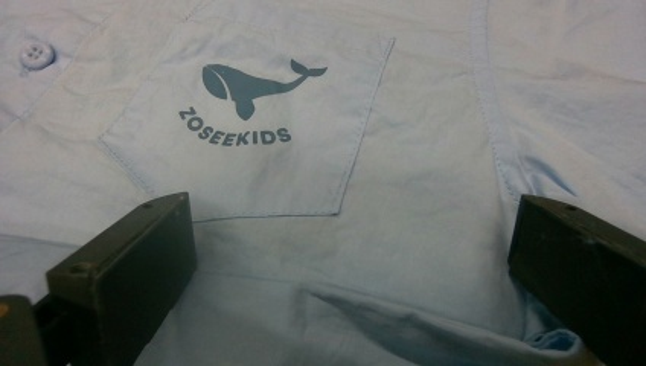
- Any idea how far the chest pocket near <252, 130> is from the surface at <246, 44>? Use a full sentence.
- The vector from the chest pocket near <252, 130> to the surface at <246, 44> has a length of 4.8 cm.
